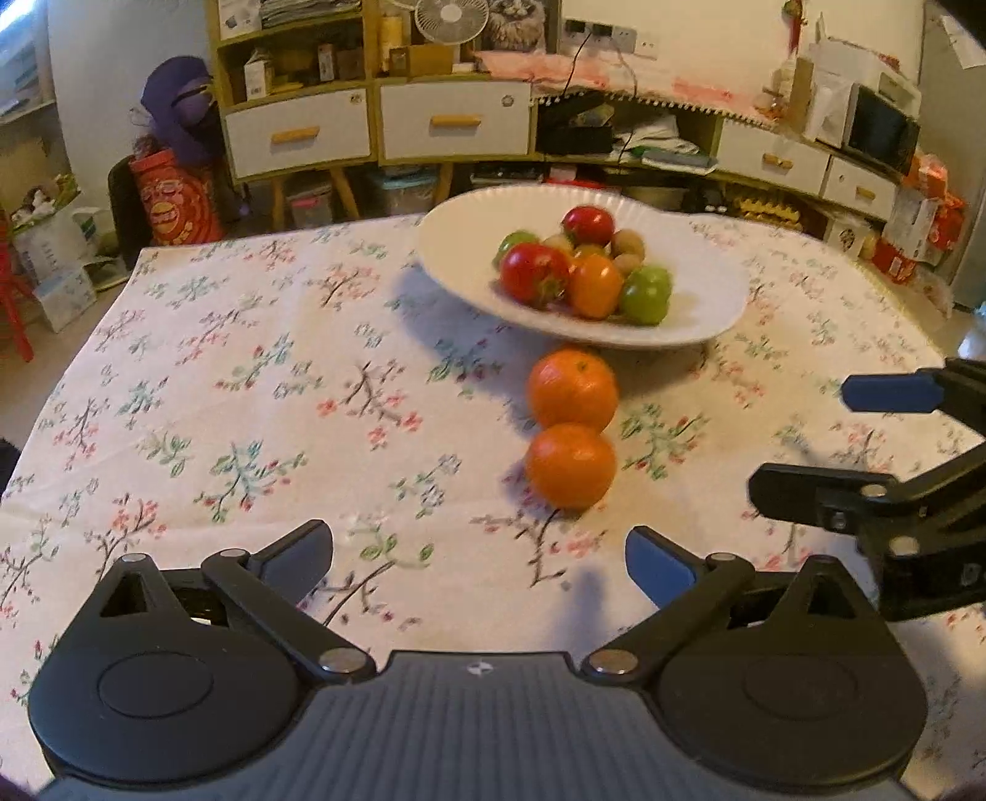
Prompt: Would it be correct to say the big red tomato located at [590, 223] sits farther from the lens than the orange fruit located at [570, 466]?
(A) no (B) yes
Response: B

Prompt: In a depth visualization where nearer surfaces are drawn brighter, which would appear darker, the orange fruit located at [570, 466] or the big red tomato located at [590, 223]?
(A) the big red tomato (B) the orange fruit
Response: A

